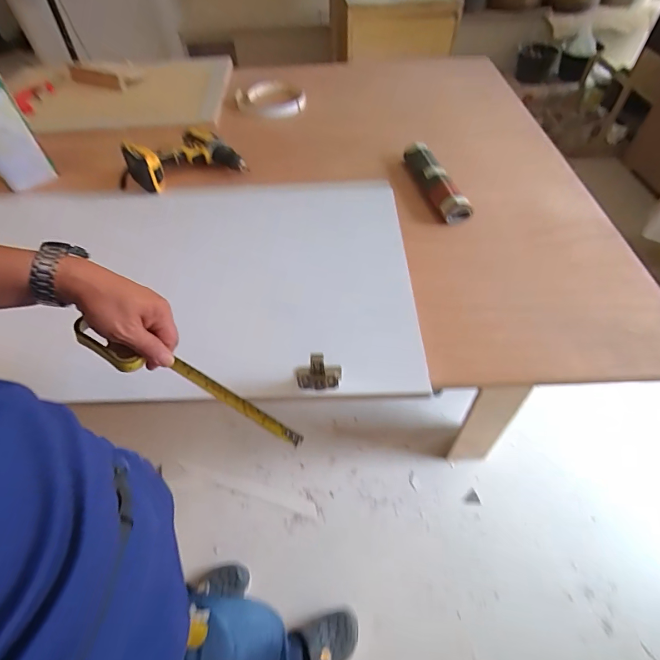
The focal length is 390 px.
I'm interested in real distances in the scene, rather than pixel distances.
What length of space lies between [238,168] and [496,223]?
563mm

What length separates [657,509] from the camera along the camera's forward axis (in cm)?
107.4

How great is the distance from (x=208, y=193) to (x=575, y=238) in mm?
740

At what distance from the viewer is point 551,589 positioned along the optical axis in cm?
103.0

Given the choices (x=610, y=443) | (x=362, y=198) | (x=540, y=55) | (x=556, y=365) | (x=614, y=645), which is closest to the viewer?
(x=556, y=365)

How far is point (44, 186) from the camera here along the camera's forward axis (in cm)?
92.9

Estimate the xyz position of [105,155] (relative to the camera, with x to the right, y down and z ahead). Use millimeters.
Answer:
(-533, -414, 921)

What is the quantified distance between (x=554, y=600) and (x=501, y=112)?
132.3cm

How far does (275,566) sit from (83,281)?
0.997 m

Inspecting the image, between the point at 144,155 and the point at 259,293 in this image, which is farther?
the point at 259,293

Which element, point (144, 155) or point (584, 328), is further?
point (144, 155)

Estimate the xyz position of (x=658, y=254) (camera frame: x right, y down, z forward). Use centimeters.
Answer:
(137.1, -31.4, 161.8)

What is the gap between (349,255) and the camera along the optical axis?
87.1 cm

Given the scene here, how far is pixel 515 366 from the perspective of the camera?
1.842 ft

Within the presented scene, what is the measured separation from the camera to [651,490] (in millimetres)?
1089

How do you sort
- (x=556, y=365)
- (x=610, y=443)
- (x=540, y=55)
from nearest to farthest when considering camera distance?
(x=556, y=365)
(x=610, y=443)
(x=540, y=55)

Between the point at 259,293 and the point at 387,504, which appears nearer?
the point at 259,293

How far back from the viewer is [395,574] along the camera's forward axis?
1060 mm

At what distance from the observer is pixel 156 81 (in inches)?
47.20

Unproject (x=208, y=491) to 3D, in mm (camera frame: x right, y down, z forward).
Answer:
(-371, 492, 1179)

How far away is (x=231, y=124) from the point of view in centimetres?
114.8

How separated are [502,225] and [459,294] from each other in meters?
0.201

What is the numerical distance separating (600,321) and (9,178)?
3.825 ft
